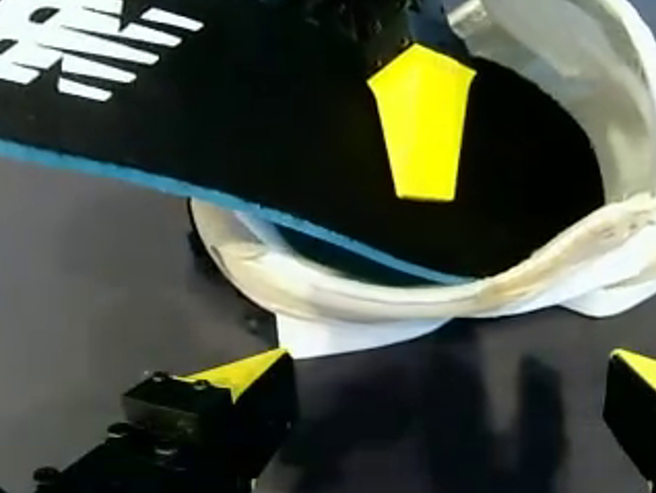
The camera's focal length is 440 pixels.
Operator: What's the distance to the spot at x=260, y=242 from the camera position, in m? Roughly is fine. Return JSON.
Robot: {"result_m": 0.13}
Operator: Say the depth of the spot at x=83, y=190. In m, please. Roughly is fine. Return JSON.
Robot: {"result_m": 0.27}
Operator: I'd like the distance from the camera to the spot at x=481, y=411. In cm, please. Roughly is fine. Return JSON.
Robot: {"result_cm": 18}
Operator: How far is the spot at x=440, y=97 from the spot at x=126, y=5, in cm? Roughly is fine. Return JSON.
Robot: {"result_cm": 8}
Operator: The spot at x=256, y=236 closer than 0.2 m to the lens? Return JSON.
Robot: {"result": true}
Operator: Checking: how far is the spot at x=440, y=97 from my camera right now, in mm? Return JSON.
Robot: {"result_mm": 108}
